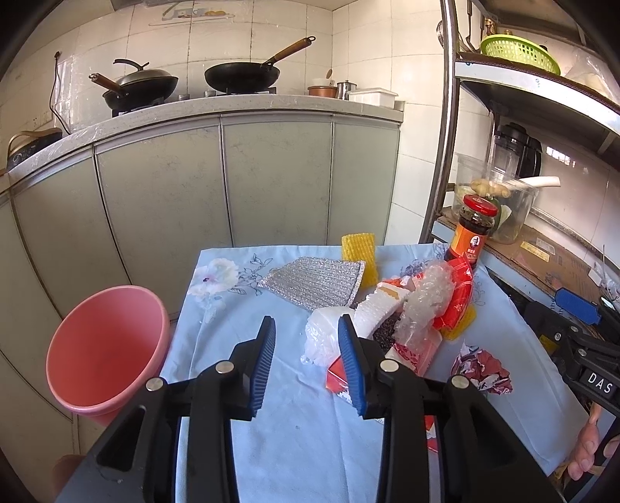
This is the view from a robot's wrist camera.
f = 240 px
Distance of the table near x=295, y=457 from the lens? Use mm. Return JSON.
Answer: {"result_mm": 149}
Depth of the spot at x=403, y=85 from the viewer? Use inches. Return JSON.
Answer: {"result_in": 31.0}
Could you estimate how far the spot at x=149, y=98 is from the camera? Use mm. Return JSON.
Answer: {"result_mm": 564}
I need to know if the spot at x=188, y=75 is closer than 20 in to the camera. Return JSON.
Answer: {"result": false}
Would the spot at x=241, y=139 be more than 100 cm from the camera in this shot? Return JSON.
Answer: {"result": false}
